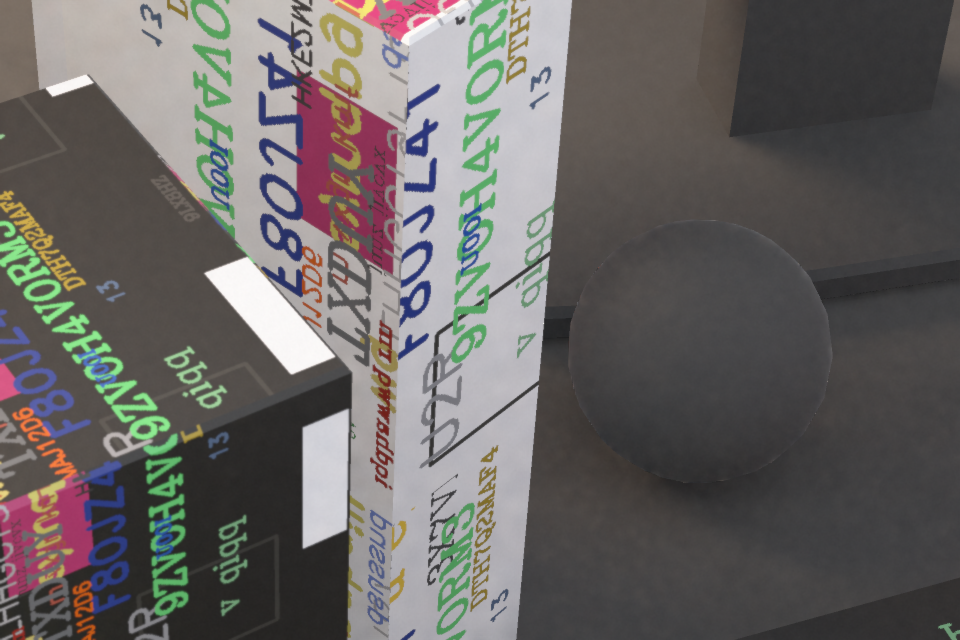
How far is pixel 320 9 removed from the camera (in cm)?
38.2

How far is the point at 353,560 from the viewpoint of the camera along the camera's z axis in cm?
45.7

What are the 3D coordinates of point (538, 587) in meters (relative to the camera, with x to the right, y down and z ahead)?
(0.012, 0.056, 0.524)

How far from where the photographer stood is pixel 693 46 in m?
0.654

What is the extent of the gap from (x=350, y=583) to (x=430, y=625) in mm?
21

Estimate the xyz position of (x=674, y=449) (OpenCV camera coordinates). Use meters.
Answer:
(0.041, 0.027, 0.520)

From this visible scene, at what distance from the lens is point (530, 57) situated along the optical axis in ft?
1.315

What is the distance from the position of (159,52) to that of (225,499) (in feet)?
0.451

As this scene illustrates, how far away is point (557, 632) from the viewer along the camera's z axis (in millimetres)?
515

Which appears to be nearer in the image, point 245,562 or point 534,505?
point 245,562

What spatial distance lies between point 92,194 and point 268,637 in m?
0.061

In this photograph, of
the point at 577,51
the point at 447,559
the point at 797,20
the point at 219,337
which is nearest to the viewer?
the point at 219,337

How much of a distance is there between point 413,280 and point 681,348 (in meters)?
0.118

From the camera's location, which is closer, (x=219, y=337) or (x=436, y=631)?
(x=219, y=337)

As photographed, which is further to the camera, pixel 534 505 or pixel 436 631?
pixel 534 505

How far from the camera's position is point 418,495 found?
0.444 meters

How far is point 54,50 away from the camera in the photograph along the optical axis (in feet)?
1.444

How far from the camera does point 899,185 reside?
0.615 meters

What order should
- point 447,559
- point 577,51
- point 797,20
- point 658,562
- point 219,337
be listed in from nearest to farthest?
point 219,337 < point 447,559 < point 658,562 < point 797,20 < point 577,51

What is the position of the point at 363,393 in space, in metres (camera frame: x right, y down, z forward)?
(-0.020, 0.013, 0.427)

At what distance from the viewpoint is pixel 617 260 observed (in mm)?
529

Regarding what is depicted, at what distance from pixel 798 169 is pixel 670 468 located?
12.0 centimetres

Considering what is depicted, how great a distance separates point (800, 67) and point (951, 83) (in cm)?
5.3
